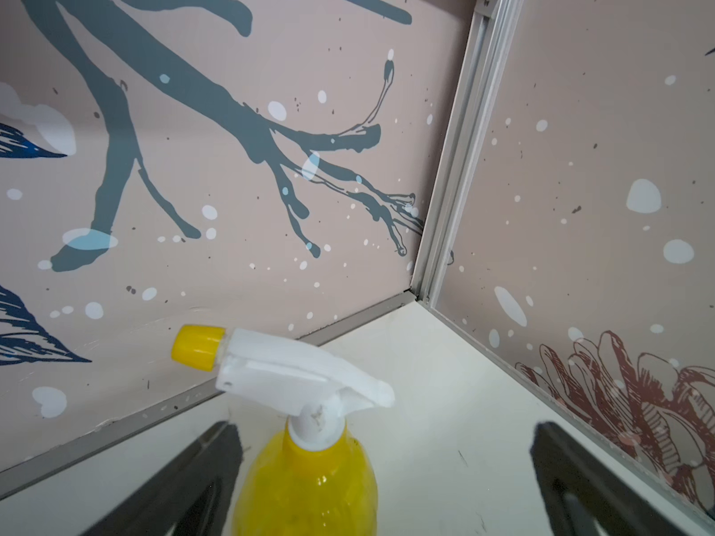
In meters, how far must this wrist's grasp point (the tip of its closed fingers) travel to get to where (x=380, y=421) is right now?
0.236

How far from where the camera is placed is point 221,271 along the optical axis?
0.338 metres

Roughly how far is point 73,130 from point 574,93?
0.461 metres

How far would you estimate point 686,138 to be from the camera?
0.832ft

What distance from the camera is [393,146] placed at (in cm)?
41.6

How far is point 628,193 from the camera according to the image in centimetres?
29.6

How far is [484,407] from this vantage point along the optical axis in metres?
0.335

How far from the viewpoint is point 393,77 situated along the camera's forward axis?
36.4cm

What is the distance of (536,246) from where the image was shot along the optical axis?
386 mm

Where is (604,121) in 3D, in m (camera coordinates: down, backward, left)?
(-0.149, -0.299, -0.269)

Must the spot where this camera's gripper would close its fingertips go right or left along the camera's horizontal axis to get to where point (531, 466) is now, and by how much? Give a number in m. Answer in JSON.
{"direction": "right", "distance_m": 0.163}

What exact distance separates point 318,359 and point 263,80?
259mm

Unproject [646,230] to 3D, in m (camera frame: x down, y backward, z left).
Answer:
(-0.038, -0.291, -0.309)

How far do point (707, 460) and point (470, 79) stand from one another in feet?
1.627

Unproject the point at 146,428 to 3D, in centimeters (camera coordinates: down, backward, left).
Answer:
(13.5, -29.2, 18.8)

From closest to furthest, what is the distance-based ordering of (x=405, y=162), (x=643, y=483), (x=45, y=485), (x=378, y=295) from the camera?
(x=45, y=485) < (x=643, y=483) < (x=405, y=162) < (x=378, y=295)

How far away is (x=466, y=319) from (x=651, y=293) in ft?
0.830

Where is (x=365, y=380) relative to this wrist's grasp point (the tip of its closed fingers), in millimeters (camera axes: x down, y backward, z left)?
(-1, -45, 6)

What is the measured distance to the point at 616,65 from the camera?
0.923 ft

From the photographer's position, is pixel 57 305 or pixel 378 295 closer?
pixel 57 305

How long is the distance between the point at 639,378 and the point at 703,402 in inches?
2.10

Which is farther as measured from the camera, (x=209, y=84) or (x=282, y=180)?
(x=282, y=180)

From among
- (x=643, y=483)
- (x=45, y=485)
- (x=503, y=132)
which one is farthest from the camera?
(x=503, y=132)

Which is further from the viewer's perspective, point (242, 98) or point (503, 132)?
point (503, 132)

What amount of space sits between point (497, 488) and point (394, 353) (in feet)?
0.559

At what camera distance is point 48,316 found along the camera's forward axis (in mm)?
263

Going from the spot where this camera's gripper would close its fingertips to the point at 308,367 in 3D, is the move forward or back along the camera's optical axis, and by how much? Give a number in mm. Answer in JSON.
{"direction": "forward", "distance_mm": 31}
